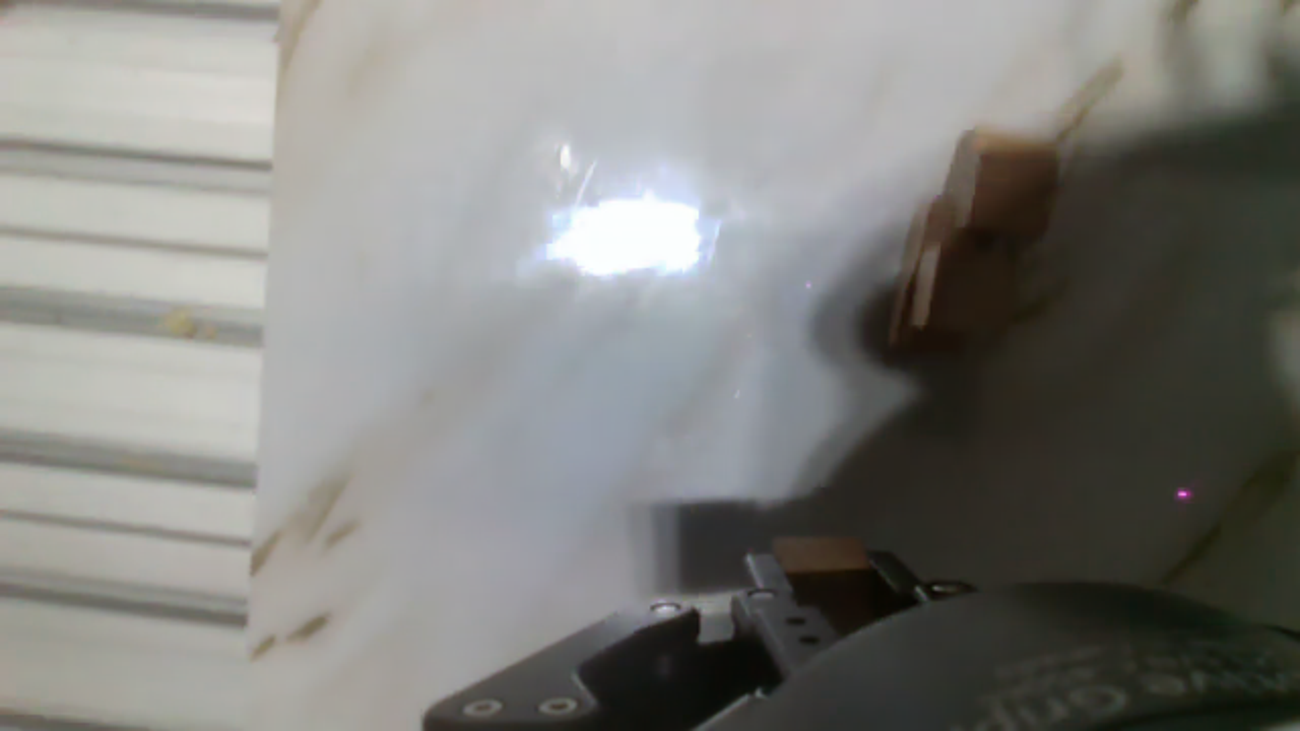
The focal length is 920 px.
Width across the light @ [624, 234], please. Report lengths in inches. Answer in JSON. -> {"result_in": 0.8}
